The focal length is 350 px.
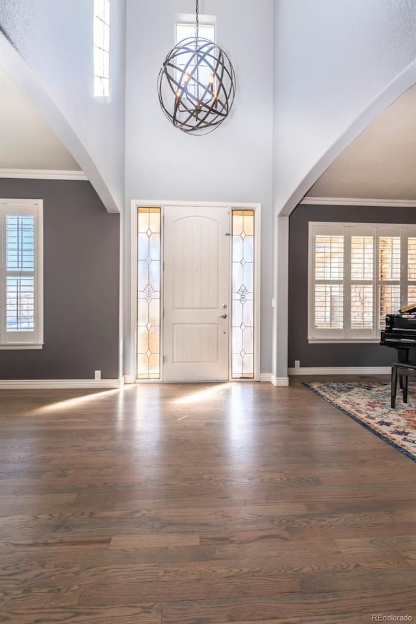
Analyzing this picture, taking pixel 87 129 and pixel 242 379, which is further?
pixel 242 379

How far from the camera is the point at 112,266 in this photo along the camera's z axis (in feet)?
16.1

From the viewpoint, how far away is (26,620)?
1.34 m

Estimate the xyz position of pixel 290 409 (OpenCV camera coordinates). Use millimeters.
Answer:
(926, 1094, 3967)

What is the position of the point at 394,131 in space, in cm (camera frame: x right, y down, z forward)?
(184, -178, 348)

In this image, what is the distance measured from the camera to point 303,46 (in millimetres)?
3785

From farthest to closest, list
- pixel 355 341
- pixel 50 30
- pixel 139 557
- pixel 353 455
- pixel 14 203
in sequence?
pixel 355 341, pixel 14 203, pixel 353 455, pixel 50 30, pixel 139 557

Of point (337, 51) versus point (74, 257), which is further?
point (74, 257)

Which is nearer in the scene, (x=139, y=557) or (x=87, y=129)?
(x=139, y=557)

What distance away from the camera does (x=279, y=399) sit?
14.3 feet

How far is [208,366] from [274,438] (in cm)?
221

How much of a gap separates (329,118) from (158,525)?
326 centimetres

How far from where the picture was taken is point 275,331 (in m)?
5.12

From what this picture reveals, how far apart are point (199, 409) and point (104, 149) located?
118 inches

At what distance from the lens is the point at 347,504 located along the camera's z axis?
209 centimetres

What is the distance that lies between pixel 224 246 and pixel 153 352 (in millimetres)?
1890

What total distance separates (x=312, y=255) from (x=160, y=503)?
4.65 meters

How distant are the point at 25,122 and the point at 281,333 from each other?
392 centimetres

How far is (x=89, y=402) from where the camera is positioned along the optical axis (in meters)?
4.21

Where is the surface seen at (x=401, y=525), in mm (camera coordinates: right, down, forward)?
(1048, 1157, 1910)

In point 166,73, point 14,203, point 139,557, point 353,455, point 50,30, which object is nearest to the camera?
point 139,557

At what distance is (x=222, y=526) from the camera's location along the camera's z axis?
1.89 metres

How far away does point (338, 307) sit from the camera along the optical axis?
5.82 metres
